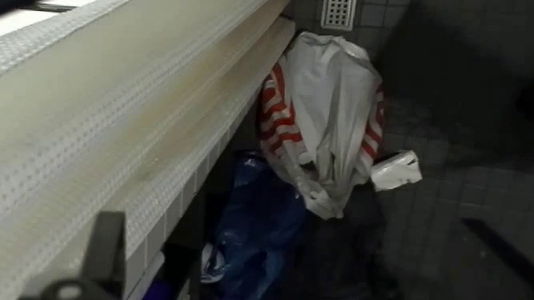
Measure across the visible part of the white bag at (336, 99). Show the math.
True size ≈ 39.3 cm
Opposite edges: (282, 177), (367, 56)
Apparent size = √((367 − 282)² + (177 − 56)²) = 148 px
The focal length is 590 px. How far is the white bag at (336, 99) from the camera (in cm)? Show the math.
Distance from the camera = focal length × true size / apparent size = 590 × 39.3 / 148 = 156.7 cm
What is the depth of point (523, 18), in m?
1.408
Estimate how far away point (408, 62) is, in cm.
154.0
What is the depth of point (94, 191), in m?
0.579
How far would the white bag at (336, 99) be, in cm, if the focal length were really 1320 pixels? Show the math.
Distance from the camera = focal length × true size / apparent size = 1320 × 39.3 / 148 = 350.5 cm
